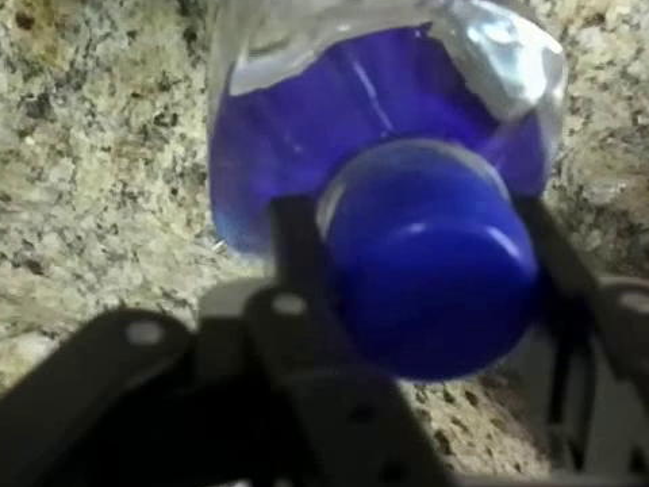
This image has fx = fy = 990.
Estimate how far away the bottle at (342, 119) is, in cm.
18.2
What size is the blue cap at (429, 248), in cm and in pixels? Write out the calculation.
True size ≈ 3.7 cm
Edges: (404, 142), (460, 375)
Apparent size = √((460 − 404)² + (375 − 142)²) = 240 px
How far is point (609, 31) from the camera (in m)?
0.35
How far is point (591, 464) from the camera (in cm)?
12.4
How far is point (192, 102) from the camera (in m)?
0.36
